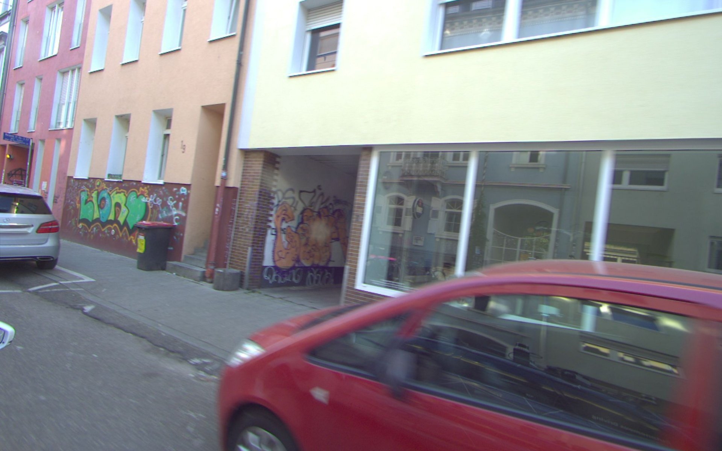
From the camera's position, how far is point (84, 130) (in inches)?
467

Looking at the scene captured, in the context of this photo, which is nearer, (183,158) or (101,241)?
(183,158)

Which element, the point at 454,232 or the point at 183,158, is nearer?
the point at 183,158

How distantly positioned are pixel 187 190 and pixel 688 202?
37.5 feet

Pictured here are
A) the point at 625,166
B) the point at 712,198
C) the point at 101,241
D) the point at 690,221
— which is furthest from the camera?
the point at 101,241

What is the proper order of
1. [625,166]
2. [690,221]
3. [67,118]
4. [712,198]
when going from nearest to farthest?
[625,166] → [712,198] → [690,221] → [67,118]

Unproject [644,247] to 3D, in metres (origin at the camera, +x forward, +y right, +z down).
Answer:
(8.74, 6.64, 0.26)

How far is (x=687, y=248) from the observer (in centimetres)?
834

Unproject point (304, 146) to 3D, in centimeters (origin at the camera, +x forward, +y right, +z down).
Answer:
(688, -109, -159)

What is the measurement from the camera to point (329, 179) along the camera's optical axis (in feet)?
31.3

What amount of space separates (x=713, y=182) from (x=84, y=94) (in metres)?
16.3

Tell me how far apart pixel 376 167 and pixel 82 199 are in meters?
10.2

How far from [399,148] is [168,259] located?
20.4 ft

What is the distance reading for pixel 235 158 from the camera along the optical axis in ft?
25.5

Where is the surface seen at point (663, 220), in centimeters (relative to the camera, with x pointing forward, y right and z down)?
(861, 697, -34)

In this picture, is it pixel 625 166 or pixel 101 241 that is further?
pixel 101 241

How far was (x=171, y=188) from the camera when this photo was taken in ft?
29.4

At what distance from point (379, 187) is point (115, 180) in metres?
8.21

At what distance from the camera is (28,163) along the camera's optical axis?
16287 mm

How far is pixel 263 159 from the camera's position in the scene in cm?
762

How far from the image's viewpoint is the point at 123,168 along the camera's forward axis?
10867 millimetres

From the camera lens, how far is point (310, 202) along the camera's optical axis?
9.00m

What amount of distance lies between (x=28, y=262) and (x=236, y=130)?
4569mm
